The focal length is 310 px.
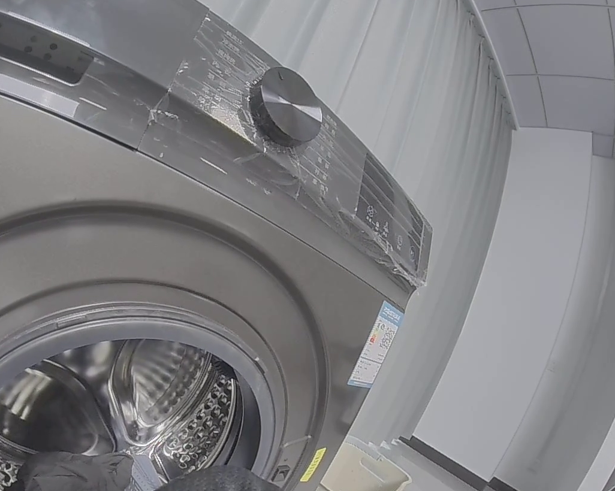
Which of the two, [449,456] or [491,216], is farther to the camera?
[491,216]

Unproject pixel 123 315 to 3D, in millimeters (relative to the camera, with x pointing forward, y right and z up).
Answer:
(175, -119, -42)

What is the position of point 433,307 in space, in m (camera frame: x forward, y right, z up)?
(1.842, 0.765, -0.341)

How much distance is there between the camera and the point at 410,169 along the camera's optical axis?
1432mm

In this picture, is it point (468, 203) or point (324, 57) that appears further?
point (468, 203)

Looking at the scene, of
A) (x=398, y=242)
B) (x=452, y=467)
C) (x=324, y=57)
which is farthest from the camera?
(x=452, y=467)

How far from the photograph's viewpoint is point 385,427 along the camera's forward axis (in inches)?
69.98

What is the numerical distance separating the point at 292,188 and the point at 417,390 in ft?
7.03

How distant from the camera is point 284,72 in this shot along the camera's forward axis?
0.23 metres

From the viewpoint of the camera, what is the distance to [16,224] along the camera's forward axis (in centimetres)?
12.8

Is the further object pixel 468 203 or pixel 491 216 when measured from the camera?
pixel 491 216

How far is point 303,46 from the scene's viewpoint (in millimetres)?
957

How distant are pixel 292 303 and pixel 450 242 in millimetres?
1803

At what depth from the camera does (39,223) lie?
0.14m

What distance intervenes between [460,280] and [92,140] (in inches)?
89.77

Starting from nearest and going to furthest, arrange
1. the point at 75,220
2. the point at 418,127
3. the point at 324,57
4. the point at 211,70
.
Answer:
the point at 75,220 < the point at 211,70 < the point at 324,57 < the point at 418,127

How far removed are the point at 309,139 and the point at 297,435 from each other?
0.31 meters

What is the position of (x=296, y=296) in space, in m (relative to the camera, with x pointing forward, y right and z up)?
(0.277, -0.009, -0.045)

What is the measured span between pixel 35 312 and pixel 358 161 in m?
0.30

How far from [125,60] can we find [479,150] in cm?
236.8

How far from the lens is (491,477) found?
172.7cm

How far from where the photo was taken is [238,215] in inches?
8.73

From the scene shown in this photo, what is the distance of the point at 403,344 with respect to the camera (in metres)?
1.65
